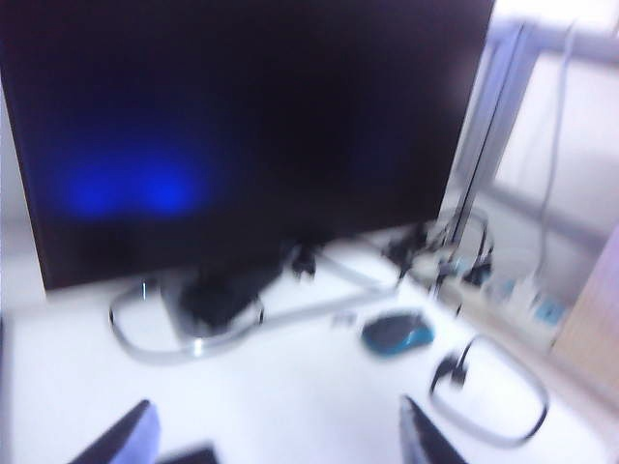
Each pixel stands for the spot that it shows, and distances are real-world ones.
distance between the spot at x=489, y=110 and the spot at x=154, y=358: 66.5cm
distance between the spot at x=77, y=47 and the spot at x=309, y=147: 24.6cm
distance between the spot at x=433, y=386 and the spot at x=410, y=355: 5.2cm
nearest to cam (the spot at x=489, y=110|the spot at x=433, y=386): the spot at x=433, y=386
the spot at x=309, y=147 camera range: 51.1cm
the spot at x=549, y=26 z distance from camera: 69.9cm
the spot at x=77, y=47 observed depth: 35.8cm
